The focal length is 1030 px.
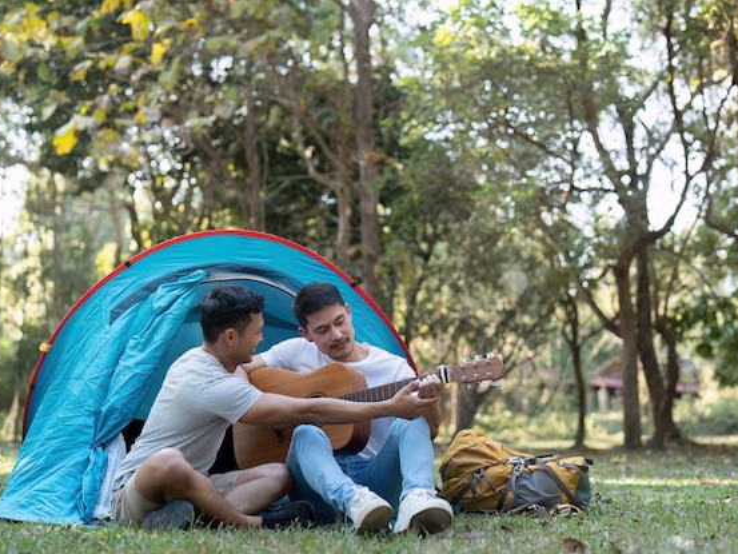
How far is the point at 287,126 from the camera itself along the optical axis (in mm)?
13320

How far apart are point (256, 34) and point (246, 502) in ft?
23.4

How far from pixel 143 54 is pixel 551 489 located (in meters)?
7.92

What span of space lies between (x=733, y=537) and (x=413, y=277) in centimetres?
970

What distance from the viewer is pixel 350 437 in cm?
449

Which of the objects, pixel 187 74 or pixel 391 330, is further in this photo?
pixel 187 74

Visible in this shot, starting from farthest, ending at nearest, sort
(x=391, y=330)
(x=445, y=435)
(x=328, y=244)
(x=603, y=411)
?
(x=603, y=411) → (x=445, y=435) → (x=328, y=244) → (x=391, y=330)

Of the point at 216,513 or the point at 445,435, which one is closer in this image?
the point at 216,513

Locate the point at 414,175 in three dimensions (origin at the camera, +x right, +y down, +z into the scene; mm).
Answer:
(531, -1187, 12043)

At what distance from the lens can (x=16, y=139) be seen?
1806 cm

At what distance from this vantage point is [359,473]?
177 inches

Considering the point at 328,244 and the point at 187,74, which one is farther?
the point at 328,244

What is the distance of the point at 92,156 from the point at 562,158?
615 centimetres

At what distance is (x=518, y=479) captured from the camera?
463cm

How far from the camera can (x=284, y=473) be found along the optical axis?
4.21 metres

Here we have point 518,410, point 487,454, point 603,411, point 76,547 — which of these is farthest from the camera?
point 603,411

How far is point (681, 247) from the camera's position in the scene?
13401 millimetres

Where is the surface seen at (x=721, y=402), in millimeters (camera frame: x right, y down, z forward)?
(7664, 2729, 22336)

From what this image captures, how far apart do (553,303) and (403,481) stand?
10287 millimetres

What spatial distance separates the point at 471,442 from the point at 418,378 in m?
0.94

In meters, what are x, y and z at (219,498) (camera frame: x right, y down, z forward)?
(-0.57, 0.85, 3.95)

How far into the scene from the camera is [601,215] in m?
11.3

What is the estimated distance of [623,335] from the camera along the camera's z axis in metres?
12.5
